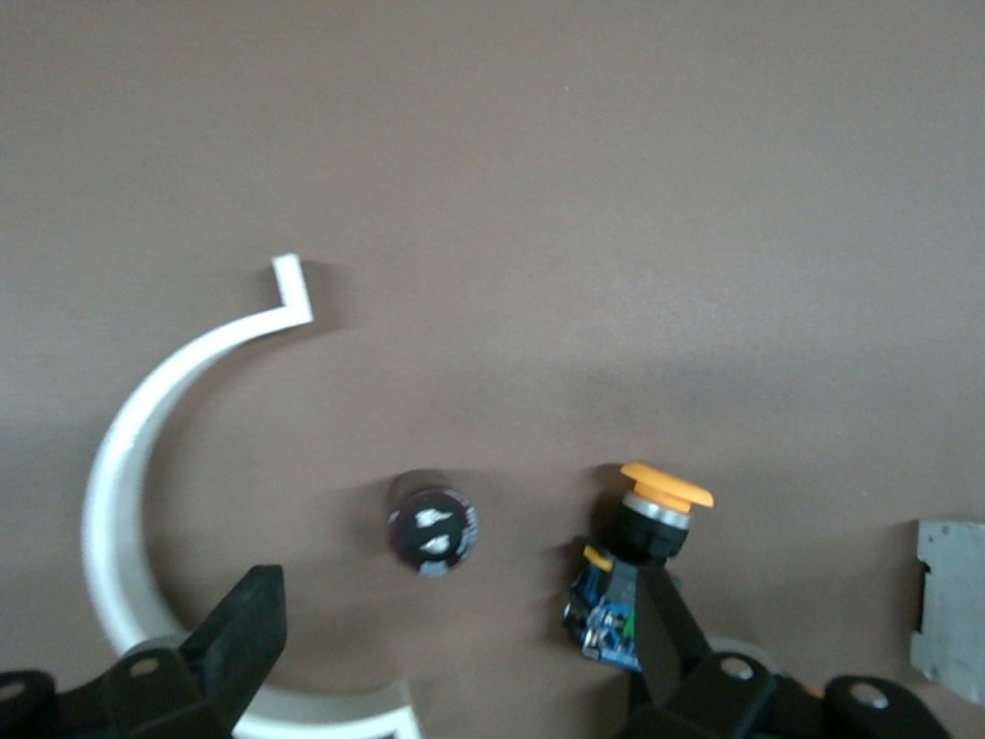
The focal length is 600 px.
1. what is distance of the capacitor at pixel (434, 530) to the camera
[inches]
About 7.8 in.
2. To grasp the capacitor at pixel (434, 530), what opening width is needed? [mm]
About 29 mm.
